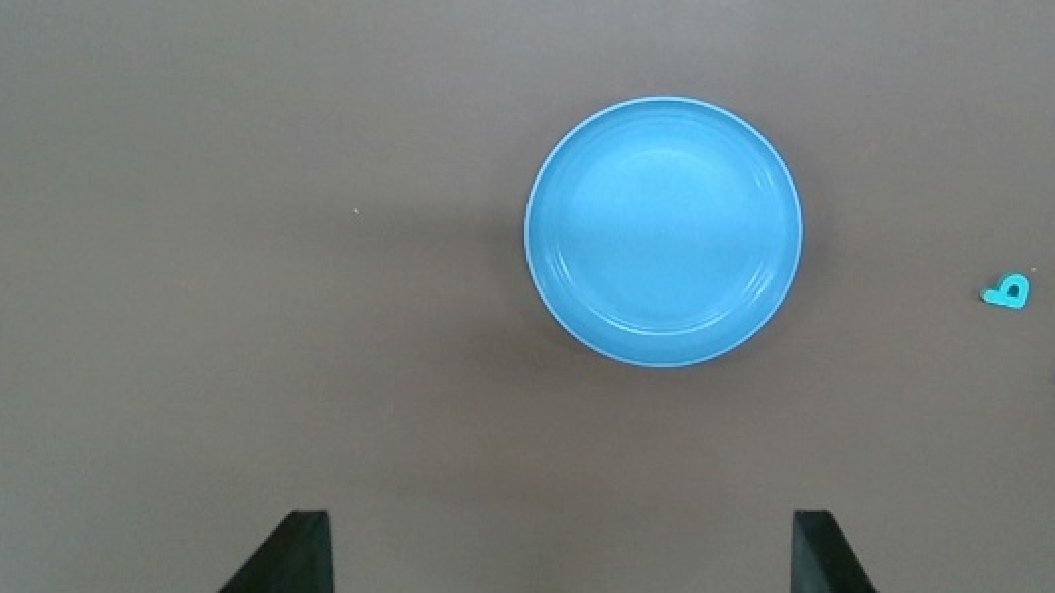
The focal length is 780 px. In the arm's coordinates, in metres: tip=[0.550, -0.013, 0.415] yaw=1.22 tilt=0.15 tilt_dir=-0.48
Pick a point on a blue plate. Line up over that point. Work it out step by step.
Blue plate: pixel (662, 208)
Spot straight below the gripper: (609, 185)
Offset right in the picture ≈ 0.038 m
Offset up in the picture ≈ -0.018 m
Picture right, in the arm's axes = (cos(yaw), sin(yaw)) = (cos(1.22), sin(1.22)) = (0.344, 0.939)
Picture up, in the arm's axes = (-sin(yaw), cos(yaw)) = (-0.939, 0.344)
Move = offset right × picture right + offset up × picture up = 0.038 × (0.344, 0.939) + (-0.018) × (-0.939, 0.344) = (0.030, 0.029) m
New position = tip + move = (0.550, -0.013) + (0.030, 0.029) = (0.580, 0.016) m
Distance to move = √(0.030² + 0.029²) = 0.042 m
Lined up to begin with (within 0.02 m)? 0.042 ≥ 0.02, so no
